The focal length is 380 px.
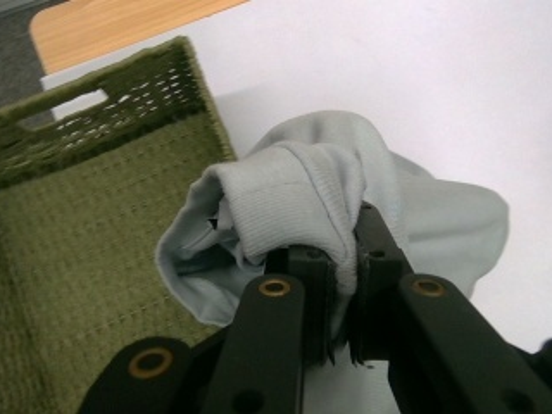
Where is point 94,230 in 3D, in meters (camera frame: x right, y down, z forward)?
(-0.191, 0.025, 0.401)

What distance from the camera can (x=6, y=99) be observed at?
3.607ft

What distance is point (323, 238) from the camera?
0.090 m

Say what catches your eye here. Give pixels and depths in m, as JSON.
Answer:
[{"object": "basket", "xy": [56, 225], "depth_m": 0.402}, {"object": "garment", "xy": [297, 202], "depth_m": 0.094}]

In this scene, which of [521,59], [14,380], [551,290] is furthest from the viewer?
[521,59]

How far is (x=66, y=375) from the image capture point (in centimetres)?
38.0

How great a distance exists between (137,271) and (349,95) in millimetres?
303

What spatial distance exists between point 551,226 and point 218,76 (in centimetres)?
41.6

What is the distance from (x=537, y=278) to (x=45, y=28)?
0.638m

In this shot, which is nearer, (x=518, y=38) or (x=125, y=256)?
(x=125, y=256)

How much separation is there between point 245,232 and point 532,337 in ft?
1.421

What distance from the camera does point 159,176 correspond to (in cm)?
40.9

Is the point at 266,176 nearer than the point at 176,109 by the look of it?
Yes

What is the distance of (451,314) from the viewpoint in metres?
0.063

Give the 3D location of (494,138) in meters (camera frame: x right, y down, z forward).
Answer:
(0.254, -0.079, 0.424)

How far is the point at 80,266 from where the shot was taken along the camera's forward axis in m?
0.395

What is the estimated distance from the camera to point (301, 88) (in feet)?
1.411

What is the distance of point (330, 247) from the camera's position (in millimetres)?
90
